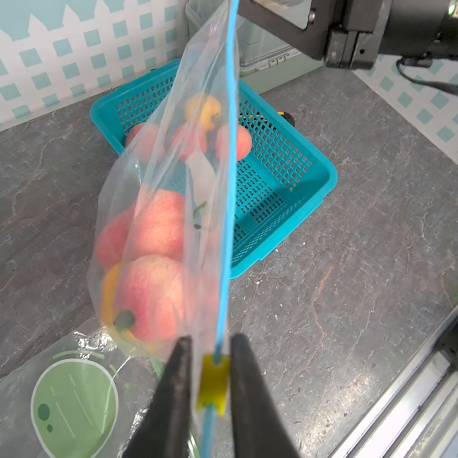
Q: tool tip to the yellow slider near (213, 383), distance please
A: About 0.6in
